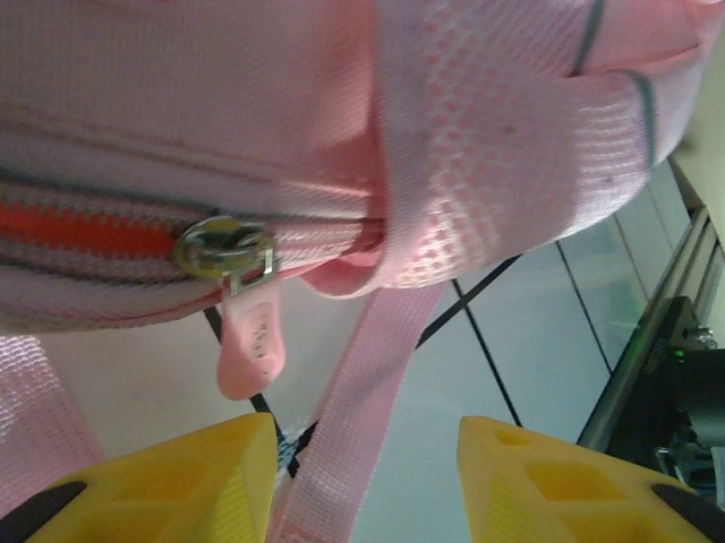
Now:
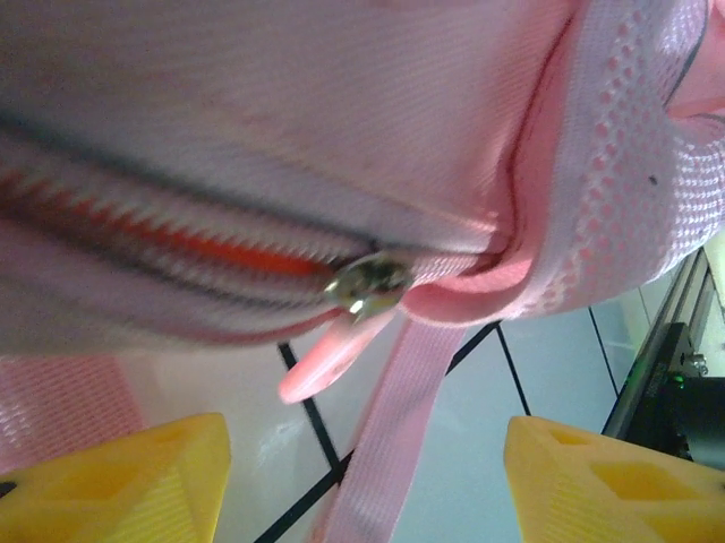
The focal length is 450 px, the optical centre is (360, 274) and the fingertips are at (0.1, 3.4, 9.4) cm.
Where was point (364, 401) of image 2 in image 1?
[327, 376]
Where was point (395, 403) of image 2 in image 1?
[359, 380]
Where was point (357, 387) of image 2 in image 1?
[321, 361]
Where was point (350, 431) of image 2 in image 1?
[313, 407]
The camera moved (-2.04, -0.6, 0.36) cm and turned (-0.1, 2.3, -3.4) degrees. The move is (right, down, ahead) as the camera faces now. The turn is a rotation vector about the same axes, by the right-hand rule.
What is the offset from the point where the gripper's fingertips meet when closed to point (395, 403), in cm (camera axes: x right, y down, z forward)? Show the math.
In image 1: (359, 380)
Lens distortion: small
Without the rotation = (359, 380) rotated by (0.1, -2.3, 3.4) degrees = (335, 379)
Parallax in x = 335 − 395 = -60 px
Pixels from centre = 335 − 360 = -25 px
Depth = (focal length × move right − pixels from centre × move ahead) ÷ parallax = (450 × (-2.04) − (-25) × 0.36) ÷ (-60) = (-918 − (-9)) ÷ (-60) = -909 ÷ (-60) = 15.2 cm
Right of the camera = (x − centre x) × depth ÷ focal length = (395 − 360) × 15.2 ÷ 450 = 1.2 cm
Down from the camera = (y − centre y) × depth ÷ focal length = (403 − 274) × 15.2 ÷ 450 = 4.4 cm
Offset = (right, down, depth) − fingertips = (1.2, 4.4, 15.2) − (0.1, 3.4, 9.4) = (1.1, 1.0, 5.8) cm
Would closing now pinch that exact spot? no
